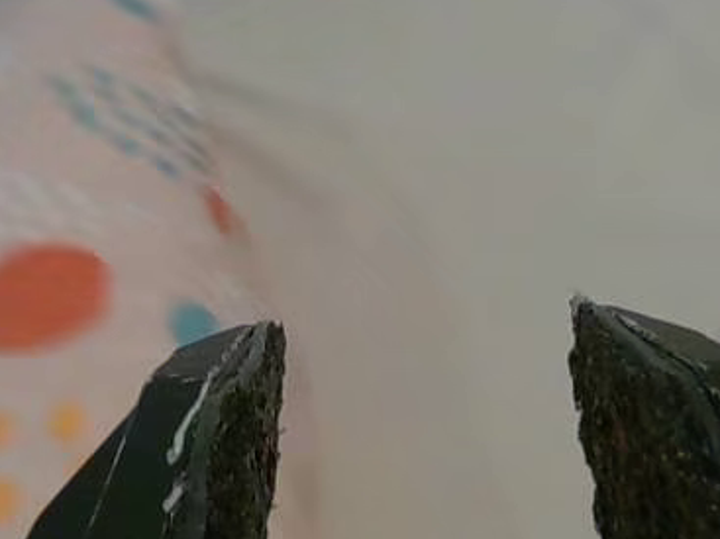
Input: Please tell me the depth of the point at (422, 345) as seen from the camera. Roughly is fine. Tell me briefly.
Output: Approximately 48cm.
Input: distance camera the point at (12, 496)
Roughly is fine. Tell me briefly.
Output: It's roughly 28cm from the lens.
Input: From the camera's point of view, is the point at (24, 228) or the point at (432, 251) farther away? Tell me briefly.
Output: The point at (432, 251), I'd say.
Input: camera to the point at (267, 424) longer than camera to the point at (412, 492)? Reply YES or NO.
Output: NO
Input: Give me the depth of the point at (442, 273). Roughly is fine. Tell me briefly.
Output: Roughly 52cm from the viewpoint.
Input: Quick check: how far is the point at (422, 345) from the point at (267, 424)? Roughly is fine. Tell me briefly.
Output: Just about 39cm.
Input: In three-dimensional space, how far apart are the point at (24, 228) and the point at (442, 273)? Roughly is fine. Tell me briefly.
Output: approx 26cm
